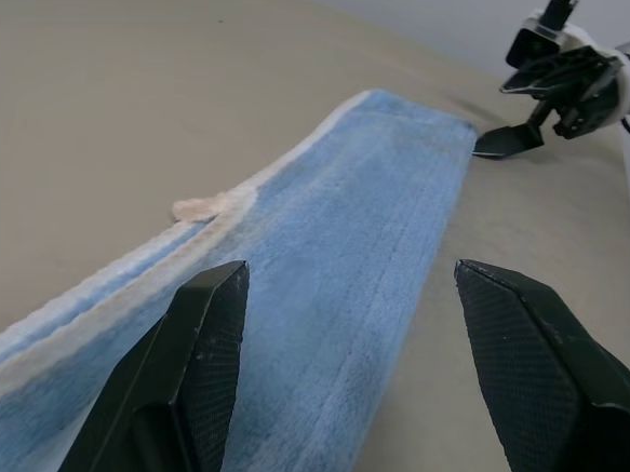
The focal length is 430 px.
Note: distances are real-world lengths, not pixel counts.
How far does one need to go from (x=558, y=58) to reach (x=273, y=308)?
12.32 inches

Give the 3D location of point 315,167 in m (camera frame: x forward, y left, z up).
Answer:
(0.258, 0.000, 0.041)

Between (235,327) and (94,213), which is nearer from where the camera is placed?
(235,327)

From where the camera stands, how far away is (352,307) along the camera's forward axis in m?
0.174

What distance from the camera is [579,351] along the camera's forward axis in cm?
6.4

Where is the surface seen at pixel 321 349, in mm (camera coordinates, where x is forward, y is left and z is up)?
(153, -2, -41)

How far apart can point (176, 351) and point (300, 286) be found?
0.112 meters

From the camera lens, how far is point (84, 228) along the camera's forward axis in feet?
0.607

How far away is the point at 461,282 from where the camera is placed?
0.343 feet

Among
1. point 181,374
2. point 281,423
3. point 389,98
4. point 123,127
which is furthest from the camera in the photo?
point 389,98

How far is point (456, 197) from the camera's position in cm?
28.4

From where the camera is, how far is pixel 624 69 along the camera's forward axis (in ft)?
1.083

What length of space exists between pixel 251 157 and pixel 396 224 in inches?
3.89

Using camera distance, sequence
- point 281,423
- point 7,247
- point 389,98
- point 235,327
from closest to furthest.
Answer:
1. point 235,327
2. point 281,423
3. point 7,247
4. point 389,98

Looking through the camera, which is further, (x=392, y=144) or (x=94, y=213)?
(x=392, y=144)

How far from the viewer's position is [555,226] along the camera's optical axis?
0.973ft

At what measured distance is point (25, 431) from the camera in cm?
11.4

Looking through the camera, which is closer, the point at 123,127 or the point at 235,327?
the point at 235,327

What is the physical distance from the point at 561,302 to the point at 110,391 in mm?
75

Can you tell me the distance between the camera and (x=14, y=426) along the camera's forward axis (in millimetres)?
114

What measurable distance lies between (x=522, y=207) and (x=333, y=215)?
0.161 metres

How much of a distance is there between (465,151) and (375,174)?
117 mm

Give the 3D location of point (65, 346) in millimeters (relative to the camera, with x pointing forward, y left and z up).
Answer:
(136, 81, -36)
